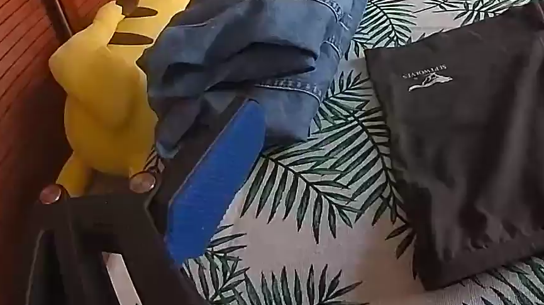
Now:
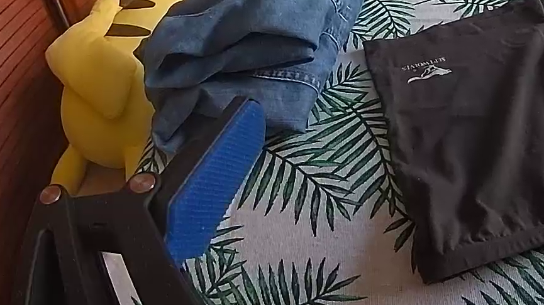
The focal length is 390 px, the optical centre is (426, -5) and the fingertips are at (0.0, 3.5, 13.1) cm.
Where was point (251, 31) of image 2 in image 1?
[253, 41]
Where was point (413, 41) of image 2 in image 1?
[414, 49]
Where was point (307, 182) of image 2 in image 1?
[309, 190]
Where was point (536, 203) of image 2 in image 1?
[537, 209]
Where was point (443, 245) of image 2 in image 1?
[443, 252]
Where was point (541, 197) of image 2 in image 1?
[542, 203]
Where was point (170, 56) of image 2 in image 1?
[172, 66]
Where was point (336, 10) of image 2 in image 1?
[337, 19]
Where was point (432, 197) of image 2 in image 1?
[434, 204]
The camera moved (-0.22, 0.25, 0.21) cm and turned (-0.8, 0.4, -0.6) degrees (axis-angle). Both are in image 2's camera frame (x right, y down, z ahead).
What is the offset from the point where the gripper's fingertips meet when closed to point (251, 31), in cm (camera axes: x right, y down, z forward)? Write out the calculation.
Same point in image 1: (253, 41)
Lens distortion: too large to triangulate
Depth: about 24.6 cm
Right of the camera: about -11.9 cm
Down from the camera: about 2.5 cm
From the fingertips = (right, down, depth) - fingertips = (-11.9, 2.5, 24.6) - (0.0, 3.5, 13.1) = (-11.9, -1.0, 11.5) cm
Between the fingers? no
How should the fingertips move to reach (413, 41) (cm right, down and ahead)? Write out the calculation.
Same point in image 1: (414, 49)
Lens distortion: small
Without the rotation = (414, 49) rotated by (0.8, -0.4, 0.6) degrees = (411, 43)
Parallax in x = 411 - 413 = -2 px, too small to triangulate
Depth: about 38.8 cm
Right of the camera = (x - centre x) * depth / focal length = (413 - 426) * 38.8 / 390 = -1.3 cm
Down from the camera = (y - centre y) * depth / focal length = (41 - (-5)) * 38.8 / 390 = 4.6 cm
From the fingertips = (right, down, depth) - fingertips = (-1.3, 4.6, 38.8) - (0.0, 3.5, 13.1) = (-1.3, 1.1, 25.7) cm
Between the fingers? no
